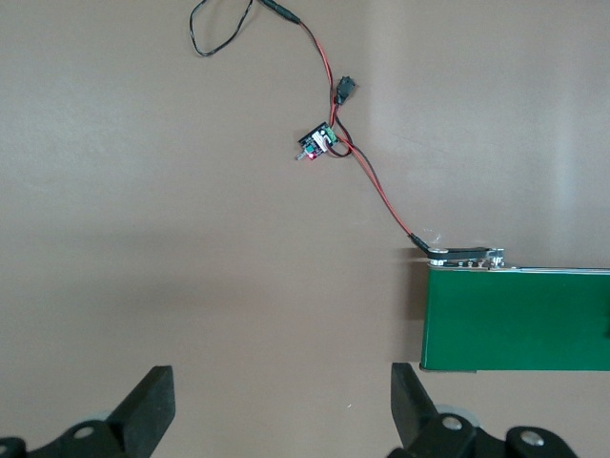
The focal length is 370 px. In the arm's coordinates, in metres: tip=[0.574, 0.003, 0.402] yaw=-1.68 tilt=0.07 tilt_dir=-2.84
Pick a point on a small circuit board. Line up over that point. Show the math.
Small circuit board: pixel (316, 142)
Going straight down, the gripper lands at: (294, 233)
Offset right in the image ~ 0.035 m
Offset up in the image ~ 0.136 m
Image right, in the arm's axes = (cos(yaw), sin(yaw)) = (cos(-1.68), sin(-1.68)) = (-0.109, -0.994)
Image up, in the arm's axes = (-sin(yaw), cos(yaw)) = (0.994, -0.109)
Move = offset right * image right + offset up * image up = 0.035 * (-0.109, -0.994) + 0.136 * (0.994, -0.109) = (0.131, -0.050) m
New position = tip + move = (0.574, 0.003) + (0.131, -0.050) = (0.705, -0.047) m
Distance to move = sqrt(0.131**2 + (-0.050)**2) = 0.140 m
Lined up already (within 0.02 m)? 0.140 >= 0.02, so no
